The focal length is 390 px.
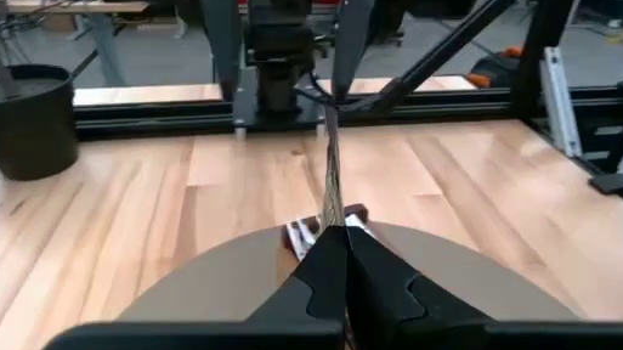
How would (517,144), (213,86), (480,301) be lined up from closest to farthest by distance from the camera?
(480,301) → (517,144) → (213,86)

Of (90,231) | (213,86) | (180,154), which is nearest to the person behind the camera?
(90,231)

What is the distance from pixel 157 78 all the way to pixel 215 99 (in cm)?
233.5

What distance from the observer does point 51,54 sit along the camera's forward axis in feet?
9.996

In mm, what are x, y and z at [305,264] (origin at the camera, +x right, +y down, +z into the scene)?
(-1, 18, 80)

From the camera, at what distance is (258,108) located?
536mm

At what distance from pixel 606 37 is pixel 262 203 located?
478.6 centimetres

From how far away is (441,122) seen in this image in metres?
0.573

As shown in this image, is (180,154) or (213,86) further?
(213,86)

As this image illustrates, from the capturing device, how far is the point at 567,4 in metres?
0.505

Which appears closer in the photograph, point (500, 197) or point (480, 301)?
point (480, 301)

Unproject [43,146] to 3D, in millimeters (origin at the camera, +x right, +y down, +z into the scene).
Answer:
(-285, -30, 413)

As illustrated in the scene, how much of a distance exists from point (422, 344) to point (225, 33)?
0.400ft

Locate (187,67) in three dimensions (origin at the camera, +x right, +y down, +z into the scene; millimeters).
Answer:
(-903, -783, 2858)

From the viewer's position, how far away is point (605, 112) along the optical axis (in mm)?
607

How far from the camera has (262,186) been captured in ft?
1.413

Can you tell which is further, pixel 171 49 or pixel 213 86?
pixel 171 49

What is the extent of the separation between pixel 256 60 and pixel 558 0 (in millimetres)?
392

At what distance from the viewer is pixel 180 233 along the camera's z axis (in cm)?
36.4

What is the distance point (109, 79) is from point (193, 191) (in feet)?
5.779

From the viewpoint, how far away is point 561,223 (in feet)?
1.293

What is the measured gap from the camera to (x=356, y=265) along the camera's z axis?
8.3cm

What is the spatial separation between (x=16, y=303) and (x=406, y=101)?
1.675 ft
